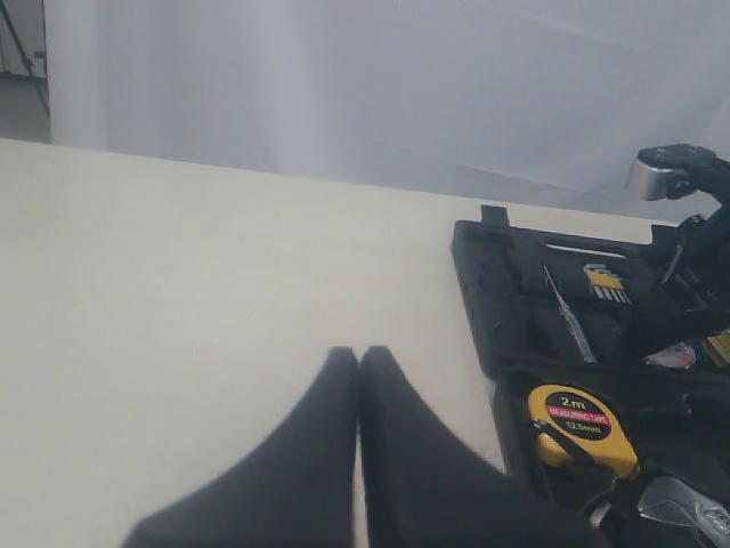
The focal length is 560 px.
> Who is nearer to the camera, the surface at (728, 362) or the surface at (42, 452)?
surface at (42, 452)
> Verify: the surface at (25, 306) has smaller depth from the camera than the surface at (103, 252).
Yes.
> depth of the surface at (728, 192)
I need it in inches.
15.2
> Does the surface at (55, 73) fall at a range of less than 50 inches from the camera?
Yes.
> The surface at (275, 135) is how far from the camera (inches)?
37.8
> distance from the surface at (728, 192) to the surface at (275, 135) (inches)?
28.2
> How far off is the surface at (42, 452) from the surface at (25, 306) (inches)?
5.4
